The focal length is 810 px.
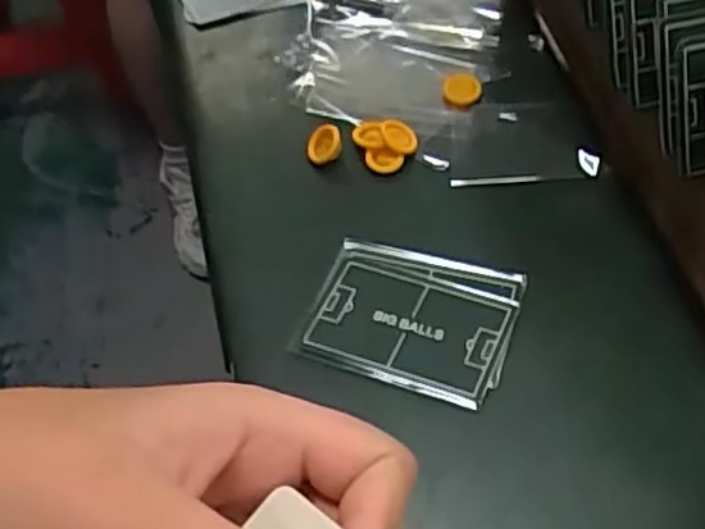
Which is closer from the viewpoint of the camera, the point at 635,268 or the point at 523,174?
the point at 635,268

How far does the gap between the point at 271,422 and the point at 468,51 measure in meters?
0.312

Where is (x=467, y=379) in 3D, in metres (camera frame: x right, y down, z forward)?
(0.048, 0.048, 0.333)

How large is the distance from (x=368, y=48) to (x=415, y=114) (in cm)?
6.7

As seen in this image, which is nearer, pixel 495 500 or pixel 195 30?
pixel 495 500

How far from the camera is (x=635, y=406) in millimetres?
316

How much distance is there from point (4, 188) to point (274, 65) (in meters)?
1.236

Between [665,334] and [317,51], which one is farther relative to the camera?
[317,51]

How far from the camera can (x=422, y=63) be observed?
0.466 meters

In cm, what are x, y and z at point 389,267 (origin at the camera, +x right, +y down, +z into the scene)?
(1.8, 0.2, 38.0)

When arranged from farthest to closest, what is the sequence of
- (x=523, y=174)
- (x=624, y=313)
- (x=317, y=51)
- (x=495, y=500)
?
(x=317, y=51) > (x=523, y=174) > (x=624, y=313) > (x=495, y=500)

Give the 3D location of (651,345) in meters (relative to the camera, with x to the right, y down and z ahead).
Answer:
(0.128, 0.034, 0.331)

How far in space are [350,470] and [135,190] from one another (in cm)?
132.8

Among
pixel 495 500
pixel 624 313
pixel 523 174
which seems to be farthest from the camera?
pixel 523 174

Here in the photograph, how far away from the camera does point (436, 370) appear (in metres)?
0.338

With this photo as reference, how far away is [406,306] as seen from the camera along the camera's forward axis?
363mm

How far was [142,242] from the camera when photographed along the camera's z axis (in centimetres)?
145.7

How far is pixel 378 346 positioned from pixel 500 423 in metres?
0.063

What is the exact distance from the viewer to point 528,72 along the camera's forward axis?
17.74 inches

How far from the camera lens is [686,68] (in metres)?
0.293

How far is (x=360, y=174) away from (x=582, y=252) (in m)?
0.120

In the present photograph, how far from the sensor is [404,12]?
49.2 cm

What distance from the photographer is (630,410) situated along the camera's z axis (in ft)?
1.036
